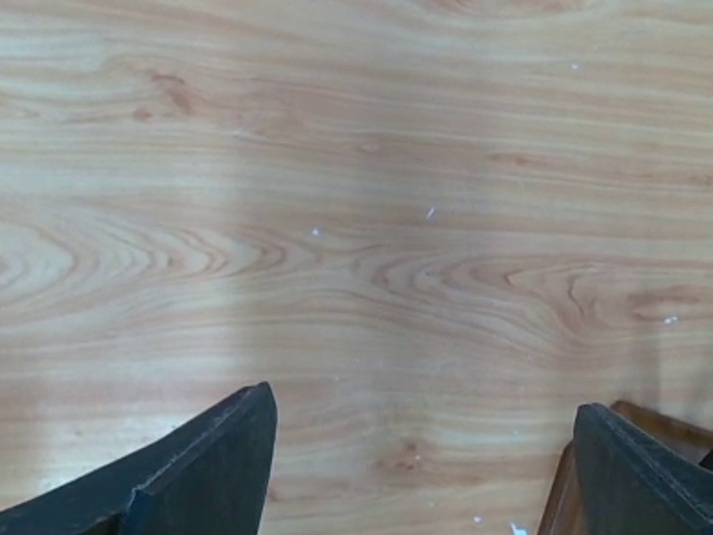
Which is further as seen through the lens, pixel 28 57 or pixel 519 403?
pixel 519 403

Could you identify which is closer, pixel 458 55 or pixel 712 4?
pixel 458 55

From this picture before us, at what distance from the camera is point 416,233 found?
0.39 meters

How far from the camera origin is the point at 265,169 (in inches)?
14.93

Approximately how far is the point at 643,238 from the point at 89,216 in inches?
12.18

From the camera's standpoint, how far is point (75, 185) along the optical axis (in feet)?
1.19

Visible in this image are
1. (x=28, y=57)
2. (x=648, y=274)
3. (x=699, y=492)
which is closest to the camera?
(x=699, y=492)

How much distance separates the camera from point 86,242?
1.183 ft

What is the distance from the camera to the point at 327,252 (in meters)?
0.38

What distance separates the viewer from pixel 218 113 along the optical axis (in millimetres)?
377

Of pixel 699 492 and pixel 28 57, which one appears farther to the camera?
pixel 28 57

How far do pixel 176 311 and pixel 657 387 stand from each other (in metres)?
0.28

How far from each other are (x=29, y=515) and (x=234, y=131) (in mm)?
312

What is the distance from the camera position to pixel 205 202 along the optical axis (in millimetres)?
373

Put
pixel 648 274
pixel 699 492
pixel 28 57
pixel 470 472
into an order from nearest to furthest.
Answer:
1. pixel 699 492
2. pixel 28 57
3. pixel 470 472
4. pixel 648 274

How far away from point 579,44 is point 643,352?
0.19 meters

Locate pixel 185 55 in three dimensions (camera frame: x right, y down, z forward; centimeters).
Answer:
(-8.5, -10.6, 37.5)

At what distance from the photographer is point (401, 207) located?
39.2cm

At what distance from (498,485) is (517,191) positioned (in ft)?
0.56

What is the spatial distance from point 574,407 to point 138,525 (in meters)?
0.36

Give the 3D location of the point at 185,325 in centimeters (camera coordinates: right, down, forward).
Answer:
(-8.6, 3.0, 36.7)

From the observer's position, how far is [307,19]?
0.39 m

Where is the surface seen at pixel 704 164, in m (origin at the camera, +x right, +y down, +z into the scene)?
(0.218, -0.065, 0.430)
